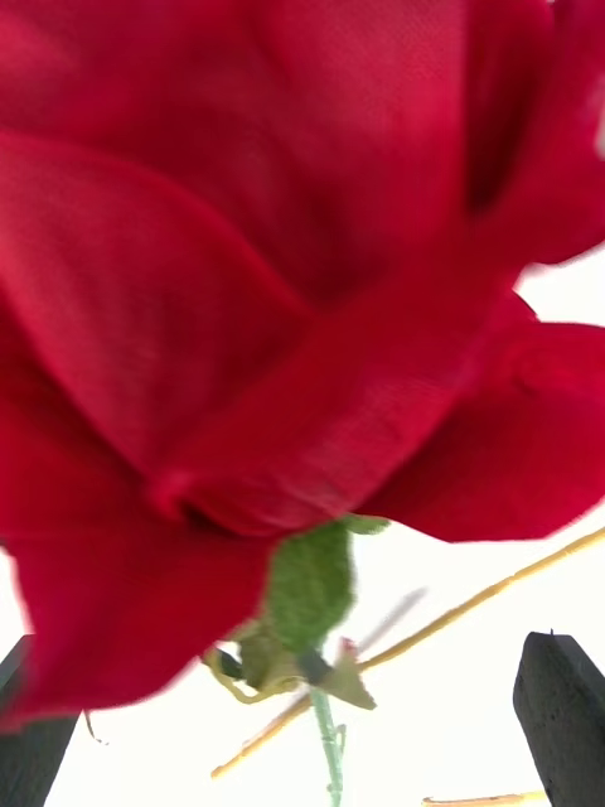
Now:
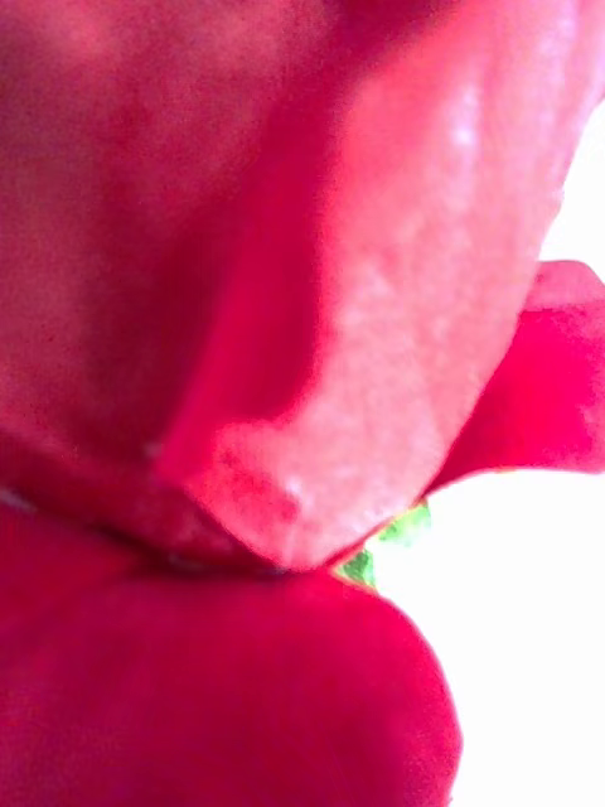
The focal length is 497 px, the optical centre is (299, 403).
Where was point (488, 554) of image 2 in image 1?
[587, 573]
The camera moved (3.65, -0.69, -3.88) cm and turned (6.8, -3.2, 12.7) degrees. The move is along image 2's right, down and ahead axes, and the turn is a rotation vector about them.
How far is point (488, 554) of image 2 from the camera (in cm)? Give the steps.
Match in image 1: (587, 573)
Lens distortion: small
With the camera's turn undone = (587, 573) rotated by (-6.8, 3.2, -12.7) degrees = (679, 572)
Disparity in x = 679 − 488 = 191 px
Pixels from centre = 679 − 299 = 380 px
Depth = (focal length × move right − pixels from centre × move ahead) / disparity = (497 × 3.65 − 380 × (-3.88)) / 191 = (1814.05 − (-1474.4)) / 191 = 3288.45 / 191 = 17.2 cm
